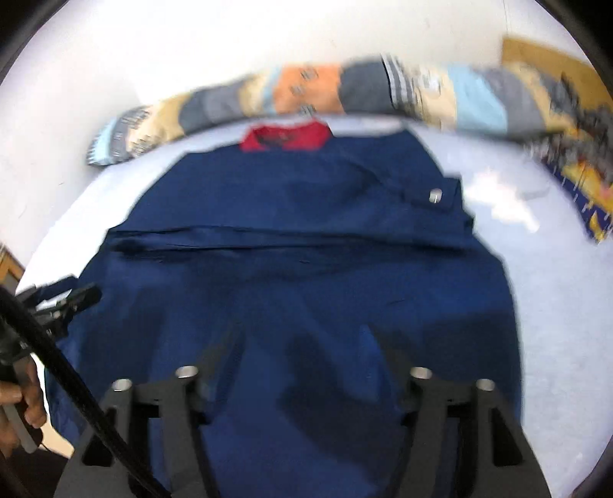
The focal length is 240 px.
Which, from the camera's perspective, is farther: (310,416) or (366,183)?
(366,183)

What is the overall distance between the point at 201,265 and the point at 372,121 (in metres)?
0.489

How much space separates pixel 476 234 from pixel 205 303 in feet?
0.994

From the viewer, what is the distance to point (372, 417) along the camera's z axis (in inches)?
5.19

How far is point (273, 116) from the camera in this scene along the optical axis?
0.554 metres

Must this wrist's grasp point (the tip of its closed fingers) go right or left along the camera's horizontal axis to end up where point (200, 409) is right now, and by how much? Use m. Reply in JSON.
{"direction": "left", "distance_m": 0.034}

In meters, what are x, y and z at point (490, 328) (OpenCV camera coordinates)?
(0.153, 0.052, 0.142)

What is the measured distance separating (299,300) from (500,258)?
208mm

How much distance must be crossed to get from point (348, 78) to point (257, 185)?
0.406 meters

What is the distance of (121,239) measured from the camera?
29.8cm

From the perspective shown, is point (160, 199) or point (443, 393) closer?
point (443, 393)

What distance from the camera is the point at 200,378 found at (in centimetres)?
7.2

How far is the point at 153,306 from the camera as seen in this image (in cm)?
21.8

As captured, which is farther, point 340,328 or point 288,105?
point 288,105

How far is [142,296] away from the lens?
22.9 cm

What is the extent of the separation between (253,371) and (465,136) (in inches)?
24.09

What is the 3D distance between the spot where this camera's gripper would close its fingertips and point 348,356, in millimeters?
54

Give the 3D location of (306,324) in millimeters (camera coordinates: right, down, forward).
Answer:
(3, 48, 181)

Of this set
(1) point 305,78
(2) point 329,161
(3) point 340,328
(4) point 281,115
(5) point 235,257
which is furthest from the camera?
(4) point 281,115

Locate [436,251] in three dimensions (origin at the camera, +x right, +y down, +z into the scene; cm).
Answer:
(12.7, -1.2, 19.8)

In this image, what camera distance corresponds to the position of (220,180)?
32.9 centimetres

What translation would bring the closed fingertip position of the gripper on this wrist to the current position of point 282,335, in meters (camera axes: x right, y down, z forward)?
(-0.017, 0.019, 0.050)

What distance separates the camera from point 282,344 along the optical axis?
0.573ft

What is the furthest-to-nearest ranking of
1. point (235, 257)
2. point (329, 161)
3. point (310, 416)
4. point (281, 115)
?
point (281, 115)
point (329, 161)
point (235, 257)
point (310, 416)

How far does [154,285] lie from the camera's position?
23.4cm

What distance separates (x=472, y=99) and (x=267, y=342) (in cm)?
64.8

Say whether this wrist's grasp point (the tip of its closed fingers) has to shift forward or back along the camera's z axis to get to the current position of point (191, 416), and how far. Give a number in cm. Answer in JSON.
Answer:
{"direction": "back", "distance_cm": 7.4}
